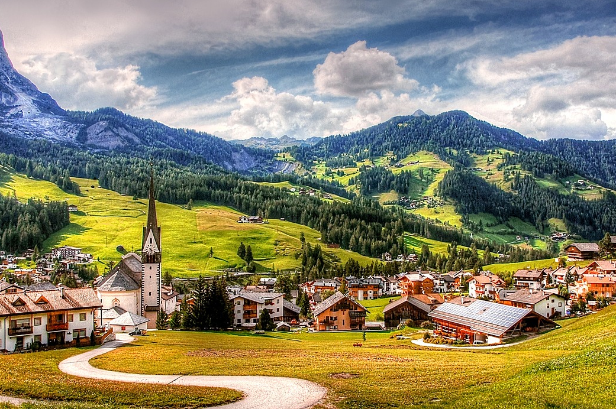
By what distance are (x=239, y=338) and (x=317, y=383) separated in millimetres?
28435

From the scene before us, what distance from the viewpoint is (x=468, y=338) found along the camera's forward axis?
57658 millimetres

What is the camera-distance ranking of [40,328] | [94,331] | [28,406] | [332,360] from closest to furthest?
[28,406] < [332,360] < [40,328] < [94,331]

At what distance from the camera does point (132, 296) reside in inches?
2656

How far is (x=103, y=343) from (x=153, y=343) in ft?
16.1

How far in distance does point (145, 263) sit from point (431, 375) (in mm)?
53002

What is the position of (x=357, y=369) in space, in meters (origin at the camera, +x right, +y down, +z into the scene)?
(3.23, 10.78, 30.61)

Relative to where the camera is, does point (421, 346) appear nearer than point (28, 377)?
No

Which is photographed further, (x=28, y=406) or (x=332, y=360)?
(x=332, y=360)

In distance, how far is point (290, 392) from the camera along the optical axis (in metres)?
23.4

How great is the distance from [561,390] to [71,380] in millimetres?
24427

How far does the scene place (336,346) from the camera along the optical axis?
1992 inches

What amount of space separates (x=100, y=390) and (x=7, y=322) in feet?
75.8

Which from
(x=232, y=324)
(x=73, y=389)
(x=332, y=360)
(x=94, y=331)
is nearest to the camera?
(x=73, y=389)

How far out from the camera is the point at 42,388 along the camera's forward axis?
72.6 feet

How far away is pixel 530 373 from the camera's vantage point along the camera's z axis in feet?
84.5

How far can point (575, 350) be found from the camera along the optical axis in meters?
31.9

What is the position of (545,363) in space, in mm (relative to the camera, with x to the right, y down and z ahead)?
(14244, 9515, 27470)

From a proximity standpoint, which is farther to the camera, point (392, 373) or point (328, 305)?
point (328, 305)

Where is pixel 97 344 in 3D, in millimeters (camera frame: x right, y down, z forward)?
(-19241, 12841, 44443)

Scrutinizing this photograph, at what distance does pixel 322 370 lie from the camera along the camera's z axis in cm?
2960

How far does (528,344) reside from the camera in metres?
46.8

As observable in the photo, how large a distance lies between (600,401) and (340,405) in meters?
10.8
